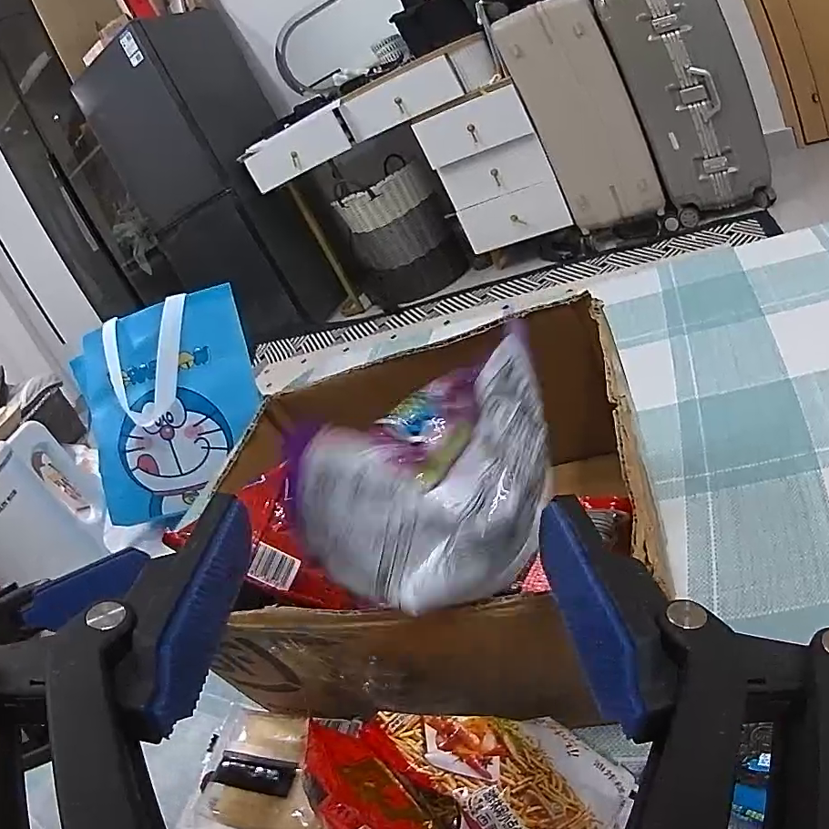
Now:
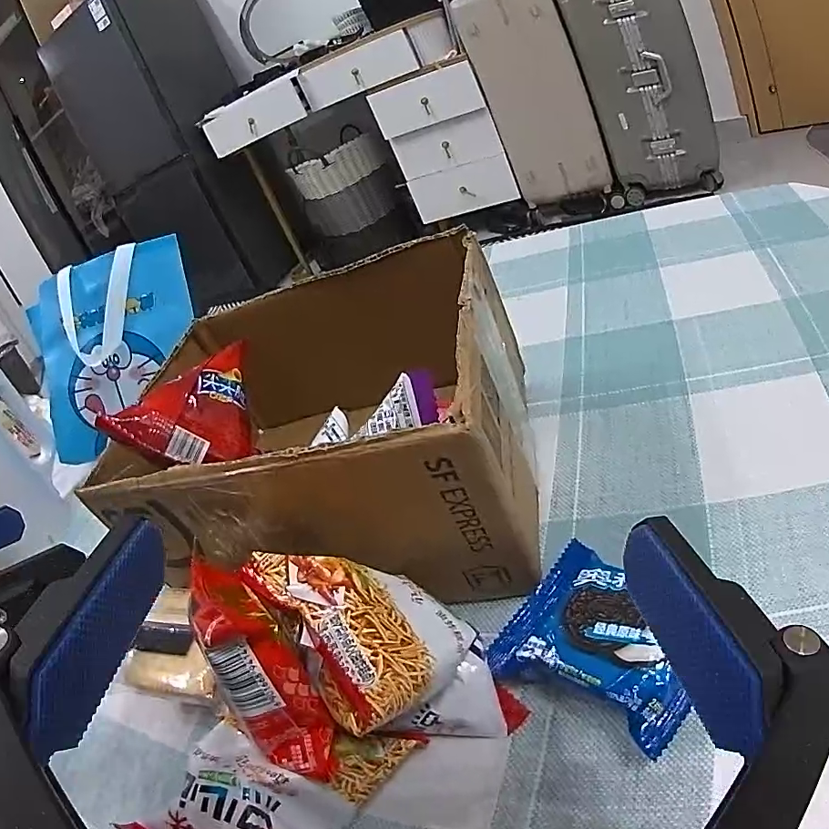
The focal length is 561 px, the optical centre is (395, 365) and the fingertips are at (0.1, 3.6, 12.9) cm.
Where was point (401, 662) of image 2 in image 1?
out of view
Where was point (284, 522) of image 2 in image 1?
[405, 664]
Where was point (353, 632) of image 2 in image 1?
[516, 813]
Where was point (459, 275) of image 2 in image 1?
[599, 359]
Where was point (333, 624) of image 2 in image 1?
[490, 803]
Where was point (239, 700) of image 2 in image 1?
out of view
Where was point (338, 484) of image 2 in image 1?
[479, 629]
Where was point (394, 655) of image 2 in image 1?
out of view
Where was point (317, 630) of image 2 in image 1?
[470, 812]
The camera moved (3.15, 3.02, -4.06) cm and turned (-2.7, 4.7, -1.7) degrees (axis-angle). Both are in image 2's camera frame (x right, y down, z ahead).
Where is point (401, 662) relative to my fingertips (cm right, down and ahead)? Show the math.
Same point in image 1: out of view, so can't triangulate
Depth ~ 15.1 cm
Right of the camera ~ 0.2 cm
Down from the camera ~ 8.9 cm
From the fingertips = (right, down, depth) - fingertips = (0.2, 8.9, 15.1) - (0.1, 3.6, 12.9) = (0.1, 5.3, 2.2) cm
Would the fingertips close on that exact spot? no
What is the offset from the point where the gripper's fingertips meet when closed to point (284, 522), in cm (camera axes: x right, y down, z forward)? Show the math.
Same point in image 1: (405, 664)
Lens distortion: too large to triangulate
Depth ~ 21.0 cm
Right of the camera ~ -4.3 cm
Down from the camera ~ 6.1 cm
From the fingertips = (right, down, depth) - fingertips = (-4.3, 6.1, 21.0) - (0.1, 3.6, 12.9) = (-4.4, 2.5, 8.1) cm
Would the fingertips close on that exact spot? no
